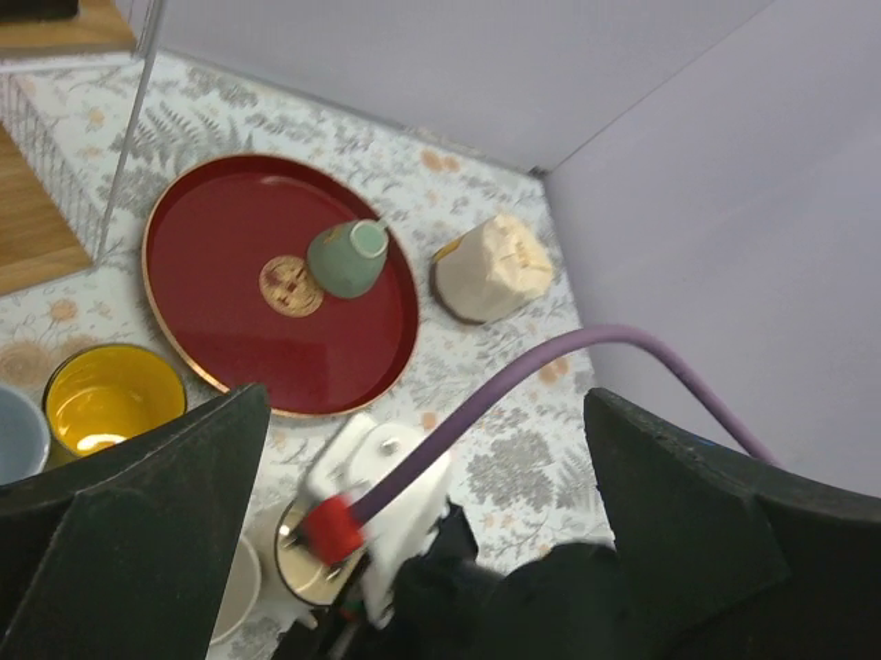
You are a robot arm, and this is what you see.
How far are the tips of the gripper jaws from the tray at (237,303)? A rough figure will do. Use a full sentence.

The distance from the fingertips to the tray at (237,303) is 17 inches.

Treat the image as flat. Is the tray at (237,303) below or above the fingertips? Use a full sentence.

In the image, the tray at (237,303) is above the fingertips.

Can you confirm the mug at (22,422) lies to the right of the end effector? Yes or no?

no

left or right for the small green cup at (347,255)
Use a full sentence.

The side of the gripper that the small green cup at (347,255) is on is the left.

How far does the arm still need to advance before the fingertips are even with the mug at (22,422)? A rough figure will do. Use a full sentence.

In the gripper's forward direction, the gap from the tips to the mug at (22,422) measures 3 inches.

